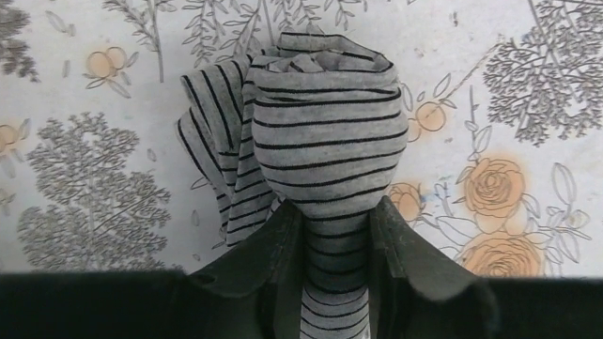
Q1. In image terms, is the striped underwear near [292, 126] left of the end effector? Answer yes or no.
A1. yes

